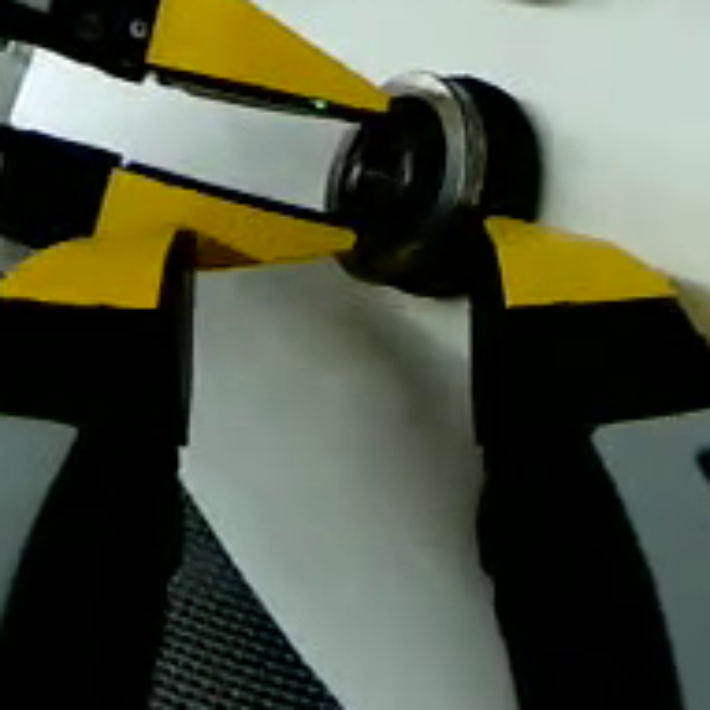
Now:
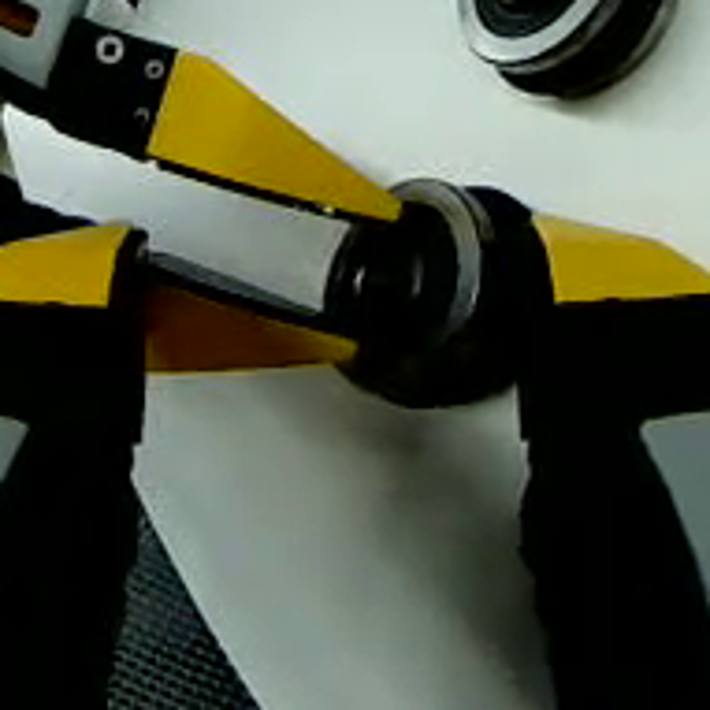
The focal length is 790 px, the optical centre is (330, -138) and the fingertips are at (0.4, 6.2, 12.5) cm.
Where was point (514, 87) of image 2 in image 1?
out of view
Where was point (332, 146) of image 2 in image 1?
[321, 45]
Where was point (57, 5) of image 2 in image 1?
out of view
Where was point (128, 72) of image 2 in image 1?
out of view
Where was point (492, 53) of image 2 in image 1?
out of view
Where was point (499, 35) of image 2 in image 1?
out of view
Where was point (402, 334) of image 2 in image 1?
[395, 224]
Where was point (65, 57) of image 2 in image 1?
out of view
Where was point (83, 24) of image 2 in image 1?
out of view
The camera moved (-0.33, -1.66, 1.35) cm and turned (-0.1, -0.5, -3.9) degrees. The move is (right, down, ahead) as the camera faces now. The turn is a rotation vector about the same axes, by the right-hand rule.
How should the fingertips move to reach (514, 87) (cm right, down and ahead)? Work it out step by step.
In image 1: out of view, so can't triangulate
Estimated depth ≈ 14.3 cm
Right of the camera ≈ 3.5 cm
Down from the camera ≈ 4.3 cm
Offset = (right, down, depth) − fingertips = (3.5, 4.3, 14.3) − (0.4, 6.2, 12.5) = (3.1, -1.9, 1.8) cm
Between the fingers? no
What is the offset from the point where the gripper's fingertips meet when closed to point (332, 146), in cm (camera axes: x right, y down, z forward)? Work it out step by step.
In image 1: (321, 45)
Lens distortion: too large to triangulate
Estimated depth ≈ 19.5 cm
Right of the camera ≈ 0.1 cm
Down from the camera ≈ 7.4 cm
Offset = (right, down, depth) − fingertips = (0.1, 7.4, 19.5) − (0.4, 6.2, 12.5) = (-0.3, 1.2, 7.0) cm
Between the fingers? no
